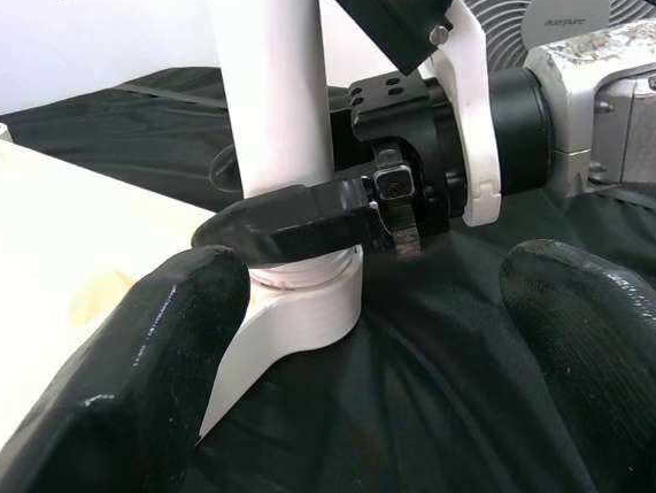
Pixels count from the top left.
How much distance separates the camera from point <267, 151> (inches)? 6.4 in.
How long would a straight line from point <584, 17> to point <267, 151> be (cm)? 42.1 cm.
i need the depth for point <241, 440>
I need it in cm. 18.4 cm.
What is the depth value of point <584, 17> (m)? 0.432 m.
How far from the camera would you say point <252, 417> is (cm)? 19.3 cm.
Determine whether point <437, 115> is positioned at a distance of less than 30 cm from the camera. Yep.
